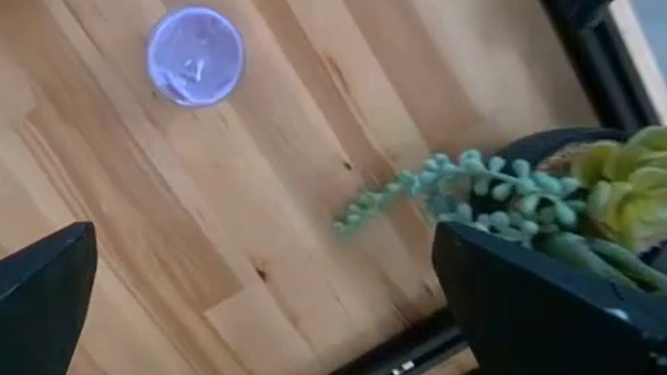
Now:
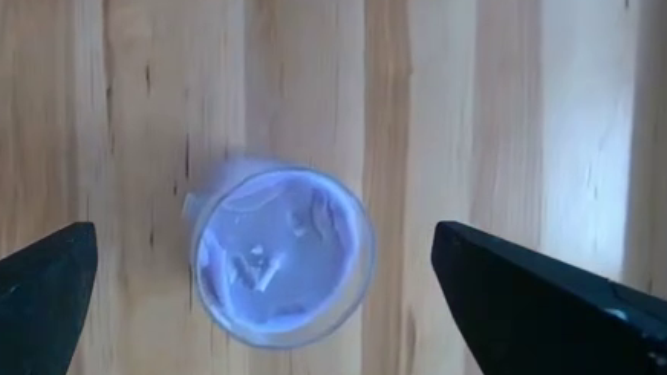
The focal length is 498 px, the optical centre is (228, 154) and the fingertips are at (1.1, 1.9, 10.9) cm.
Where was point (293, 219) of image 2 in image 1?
[196, 37]
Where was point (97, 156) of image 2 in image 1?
[101, 67]
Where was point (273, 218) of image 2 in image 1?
[186, 41]
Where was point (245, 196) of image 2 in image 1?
[166, 40]
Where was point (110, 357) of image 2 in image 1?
[173, 164]
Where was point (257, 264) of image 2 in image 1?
[191, 69]
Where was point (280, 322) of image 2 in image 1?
[221, 91]
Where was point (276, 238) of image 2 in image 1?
[194, 51]
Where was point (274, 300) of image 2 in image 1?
[210, 83]
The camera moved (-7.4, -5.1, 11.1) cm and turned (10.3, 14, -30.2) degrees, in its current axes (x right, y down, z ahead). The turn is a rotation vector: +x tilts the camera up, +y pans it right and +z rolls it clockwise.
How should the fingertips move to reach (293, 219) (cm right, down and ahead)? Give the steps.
Match in image 1: (196, 37)
Lens distortion: small
Corrected for the turn = (196, 37) rotated by (-10.3, -14, 30.2) degrees = (119, 91)
Disparity in x = 119 - 293 = -174 px
Pixels from centre = 119 - 228 = -109 px
Depth = (focal length · move right - pixels from centre · move ahead) / disparity = (498 · (-7.4) - (-109) · 11.1) / (-174) = (-3685.2 - (-1209.9)) / (-174) = -2475.3 / (-174) = 14.2 cm
Right of the camera = (x - centre x) · depth / focal length = (293 - 228) · 14.2 / 498 = 1.9 cm
Down from the camera = (y - centre y) · depth / focal length = (219 - 154) · 14.2 / 498 = 1.9 cm
Offset = (right, down, depth) - fingertips = (1.9, 1.9, 14.2) - (1.1, 1.9, 10.9) = (0.8, 0.0, 3.3) cm
Is that point where the fingertips would close? no
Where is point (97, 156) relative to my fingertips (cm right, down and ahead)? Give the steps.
Match in image 1: (101, 67)
Lens distortion: small
Corrected for the turn = (101, 67) rotated by (-10.3, -14, 30.2) degrees = (15, 63)
Disparity in y = 63 - 156 = -93 px
Pixels from centre = 63 - 154 = -91 px
Depth = (focal length · move down - pixels from centre · move ahead) / disparity = (498 · (-5.1) - (-91) · 11.1) / (-93) = (-2539.8 - (-1010.1)) / (-93) = -1529.7 / (-93) = 16.4 cm
Right of the camera = (x - centre x) · depth / focal length = (97 - 228) · 16.4 / 498 = -4.3 cm
Down from the camera = (y - centre y) · depth / focal length = (156 - 154) · 16.4 / 498 = 0.1 cm
Offset = (right, down, depth) - fingertips = (-4.3, 0.1, 16.4) - (1.1, 1.9, 10.9) = (-5.4, -1.8, 5.5) cm
Is that point where the fingertips would close? no
